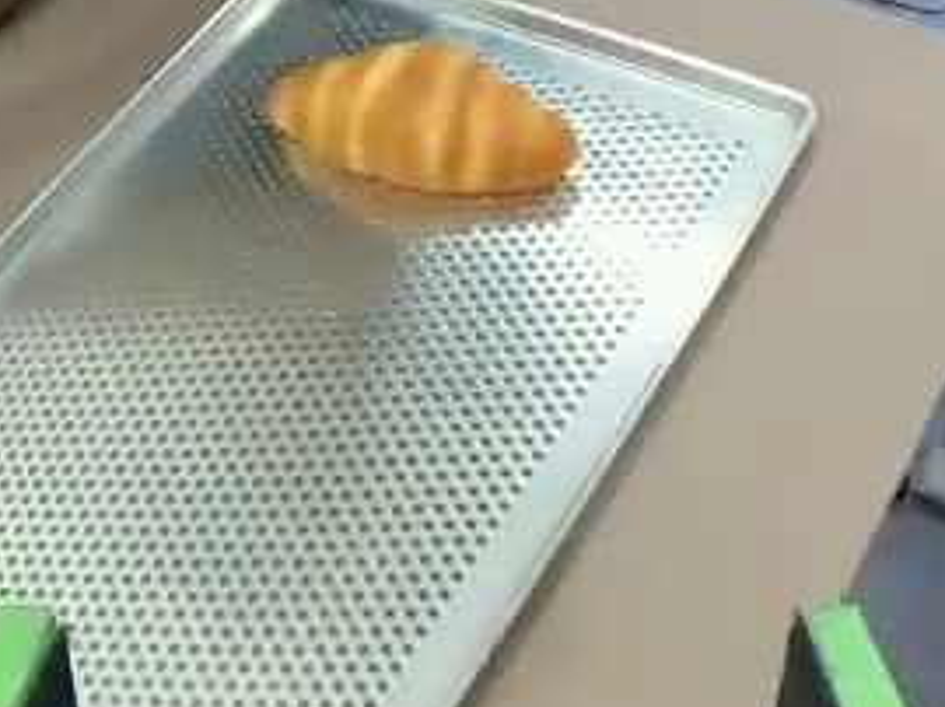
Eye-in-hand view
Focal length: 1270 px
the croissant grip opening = 2.7 inches
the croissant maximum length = 5.4 inches
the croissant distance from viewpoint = 21.1 inches
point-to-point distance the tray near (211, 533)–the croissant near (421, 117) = 7.7 inches
